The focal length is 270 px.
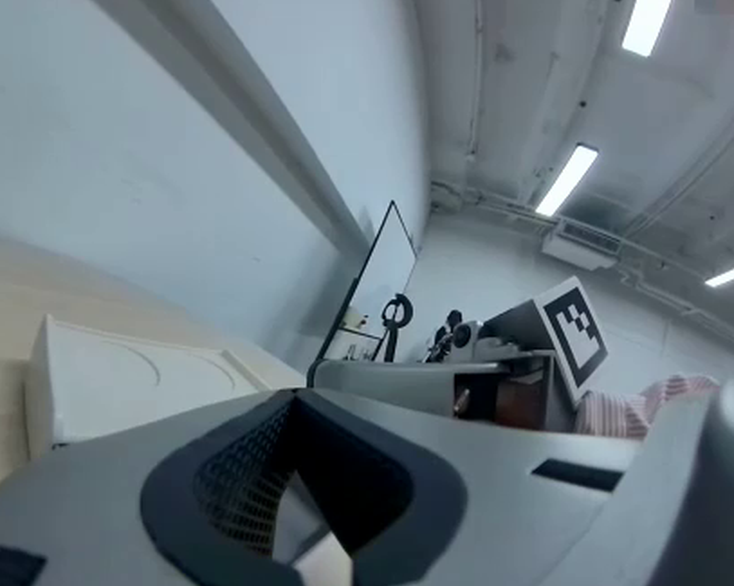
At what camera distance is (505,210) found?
350.5 cm

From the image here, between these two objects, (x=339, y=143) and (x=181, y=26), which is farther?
(x=339, y=143)

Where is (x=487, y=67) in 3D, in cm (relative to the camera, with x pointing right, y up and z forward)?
(116.7, 187.3, 188.2)

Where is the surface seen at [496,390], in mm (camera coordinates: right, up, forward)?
(75, -56, 155)

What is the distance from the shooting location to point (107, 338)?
19.6cm

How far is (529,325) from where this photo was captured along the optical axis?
16.6 cm

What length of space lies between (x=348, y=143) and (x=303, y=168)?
0.260 metres

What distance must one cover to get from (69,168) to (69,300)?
0.327 metres

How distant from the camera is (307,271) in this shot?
5.264ft

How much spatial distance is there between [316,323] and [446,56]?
243.8 centimetres

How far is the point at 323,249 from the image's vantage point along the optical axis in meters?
1.693

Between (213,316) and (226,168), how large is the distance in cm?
60.8

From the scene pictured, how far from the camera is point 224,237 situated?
2.950ft

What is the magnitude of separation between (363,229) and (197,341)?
4.418 ft

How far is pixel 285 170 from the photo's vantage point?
1064 mm

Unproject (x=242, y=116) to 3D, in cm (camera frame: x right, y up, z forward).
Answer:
(-40.1, 60.0, 73.2)

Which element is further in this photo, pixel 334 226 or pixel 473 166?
pixel 473 166

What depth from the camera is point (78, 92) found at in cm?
27.4

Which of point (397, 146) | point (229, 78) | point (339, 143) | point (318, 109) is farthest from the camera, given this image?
point (397, 146)

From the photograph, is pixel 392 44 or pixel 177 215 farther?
pixel 392 44

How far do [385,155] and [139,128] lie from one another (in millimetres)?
1493

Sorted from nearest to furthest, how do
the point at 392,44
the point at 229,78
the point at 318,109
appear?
1. the point at 229,78
2. the point at 318,109
3. the point at 392,44

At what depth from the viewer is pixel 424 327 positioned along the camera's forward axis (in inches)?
151.36
